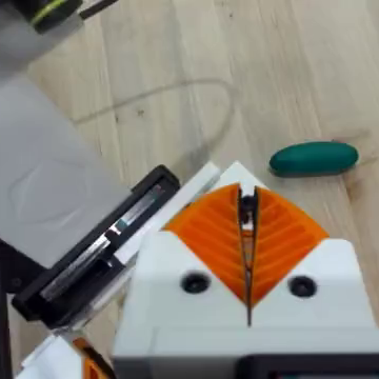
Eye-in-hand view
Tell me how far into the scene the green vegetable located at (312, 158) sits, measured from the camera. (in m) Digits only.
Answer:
0.394
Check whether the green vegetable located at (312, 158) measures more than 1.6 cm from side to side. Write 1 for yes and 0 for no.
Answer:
1
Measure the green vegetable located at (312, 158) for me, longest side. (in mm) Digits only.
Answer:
92
